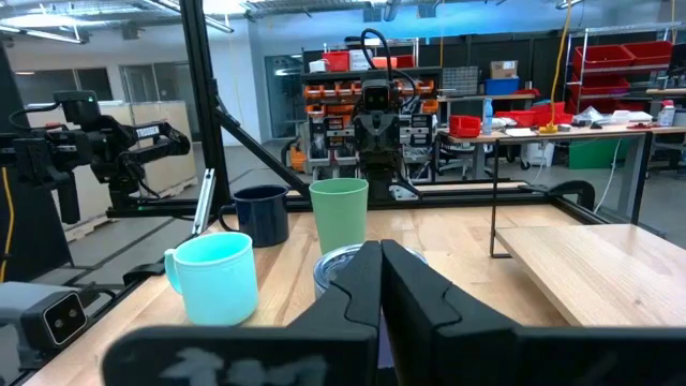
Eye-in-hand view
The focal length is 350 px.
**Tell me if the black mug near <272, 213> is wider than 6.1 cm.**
Yep.

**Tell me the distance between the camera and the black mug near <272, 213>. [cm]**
It's roughly 59.2 cm from the lens.

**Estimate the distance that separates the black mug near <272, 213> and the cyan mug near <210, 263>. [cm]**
Roughly 24.1 cm in a straight line.

